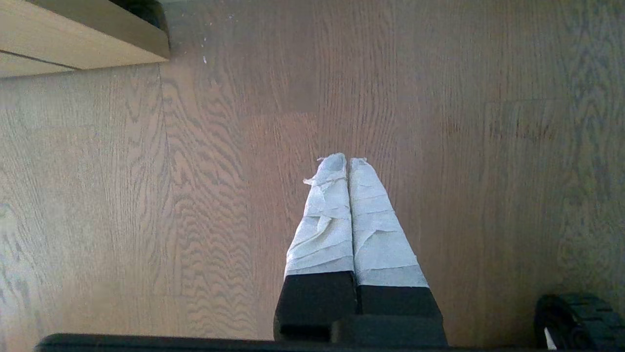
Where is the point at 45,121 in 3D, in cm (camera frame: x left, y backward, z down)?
(49.2, -57.2, -11.2)

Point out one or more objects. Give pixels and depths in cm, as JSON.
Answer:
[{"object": "wooden floor", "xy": [147, 195], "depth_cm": 58.2}]

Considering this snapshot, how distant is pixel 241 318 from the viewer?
0.610 metres

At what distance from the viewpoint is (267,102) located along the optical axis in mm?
533

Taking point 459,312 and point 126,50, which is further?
point 459,312

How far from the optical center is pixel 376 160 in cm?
53.2

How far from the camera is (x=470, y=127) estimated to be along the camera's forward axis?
0.511 metres

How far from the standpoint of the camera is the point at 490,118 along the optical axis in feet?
1.662

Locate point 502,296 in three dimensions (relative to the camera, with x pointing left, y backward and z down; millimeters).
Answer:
(-333, -552, 200)

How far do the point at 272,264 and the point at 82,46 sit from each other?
437 millimetres

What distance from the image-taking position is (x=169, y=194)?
22.72 inches

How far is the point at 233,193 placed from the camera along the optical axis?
0.566m

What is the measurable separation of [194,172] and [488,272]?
1.795 feet

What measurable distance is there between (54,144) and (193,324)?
43.0 centimetres

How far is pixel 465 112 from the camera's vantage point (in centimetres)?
50.8

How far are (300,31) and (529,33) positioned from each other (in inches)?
13.99
